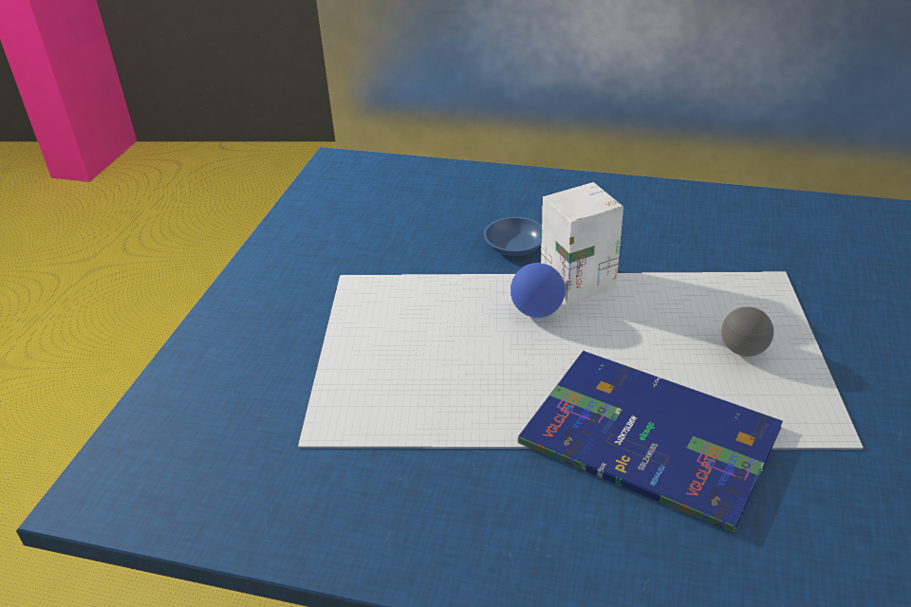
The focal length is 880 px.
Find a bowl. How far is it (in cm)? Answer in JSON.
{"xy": [513, 235], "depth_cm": 121.9}
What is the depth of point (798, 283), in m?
1.115
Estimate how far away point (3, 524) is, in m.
2.053
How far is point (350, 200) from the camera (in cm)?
132.0
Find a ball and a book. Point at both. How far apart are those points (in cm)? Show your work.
Ball: at (747, 331), depth ≈ 96.9 cm
Book: at (655, 438), depth ≈ 89.6 cm
Offset in the image plane ≈ 16.0 cm
Depth offset = 96.9 - 89.6 = 7.3 cm
Distance = √(offset in the image plane² + depth offset²) = √(16.0² + 7.3²) = 17.6 cm
